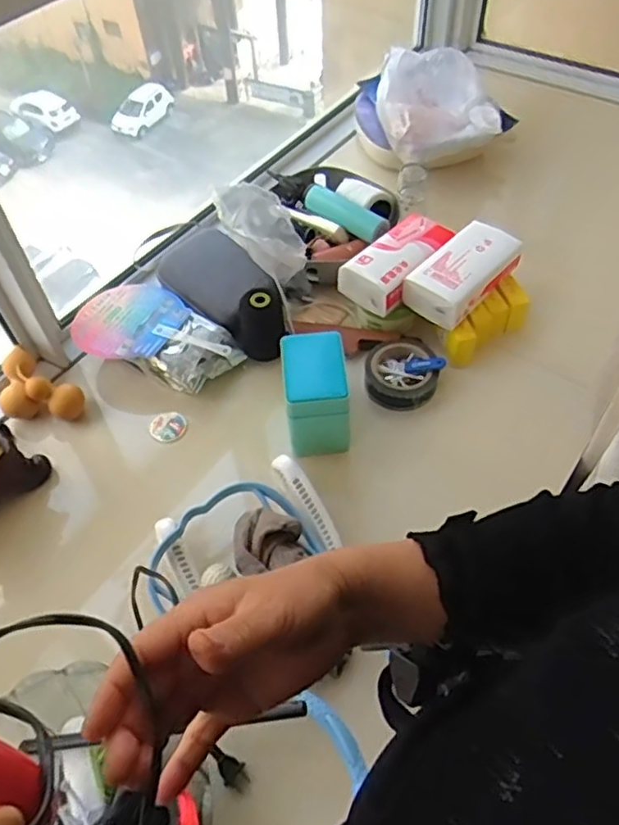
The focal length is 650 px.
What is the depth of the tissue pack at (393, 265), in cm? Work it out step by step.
Edge pixels: (426, 217), (357, 306)
Physical size: about 16.8 cm
Size in pixels = sqrt((426 - 357)^2 + (306 - 217)^2) = 113 px
Distance = focal length * physical size / size in pixels = 650 * 16.8 / 113 = 96.6 cm
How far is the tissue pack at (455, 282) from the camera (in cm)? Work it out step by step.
Edge pixels: (417, 314), (504, 231)
Physical size: about 17.4 cm
Size in pixels = sqrt((504 - 417)^2 + (314 - 231)^2) = 120 px
Distance = focal length * physical size / size in pixels = 650 * 17.4 / 120 = 94.2 cm
